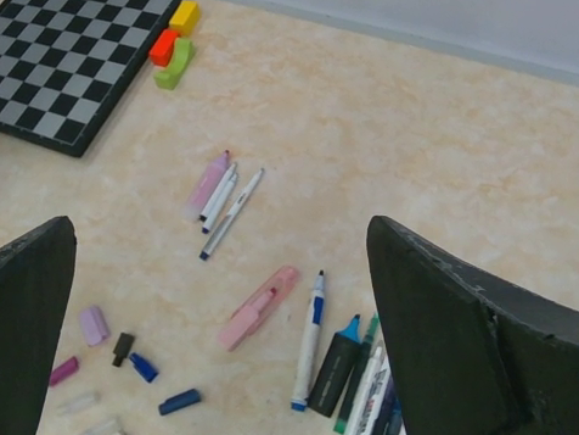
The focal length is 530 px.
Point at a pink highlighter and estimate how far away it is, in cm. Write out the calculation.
Pixel: (266, 299)
Edge pixels: (221, 345), (297, 269)
Size in the image = √((297 - 221)² + (345 - 269)²) = 107 px
Real size ≈ 11.1 cm
Distance = focal length · real size / size in the image = 530 · 11.1 / 107 = 55.0 cm
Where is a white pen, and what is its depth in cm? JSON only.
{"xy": [252, 184], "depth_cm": 63.3}
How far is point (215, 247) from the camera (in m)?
0.60
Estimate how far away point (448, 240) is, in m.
0.56
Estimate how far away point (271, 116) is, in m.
0.69
